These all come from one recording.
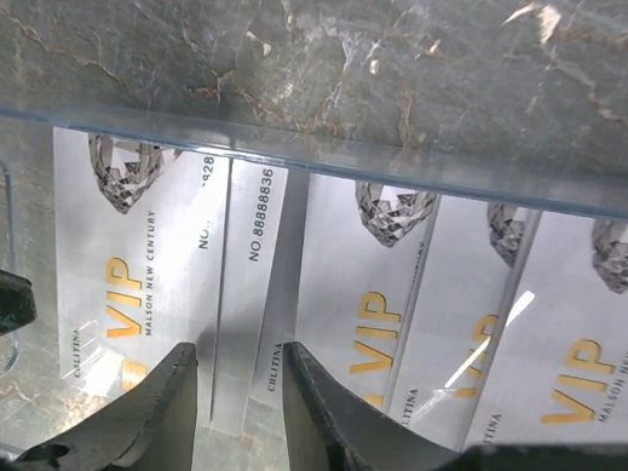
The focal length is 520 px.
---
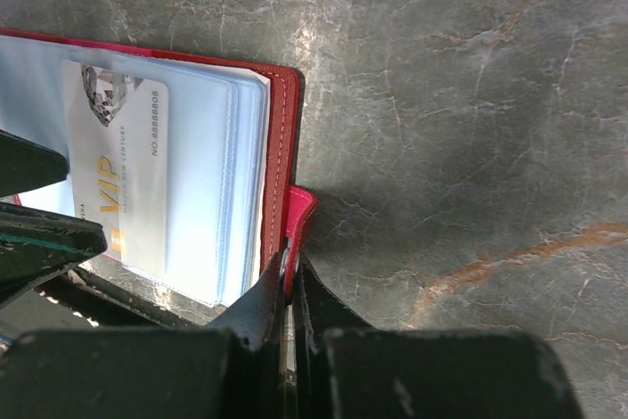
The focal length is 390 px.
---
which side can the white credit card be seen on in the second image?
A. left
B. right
A. left
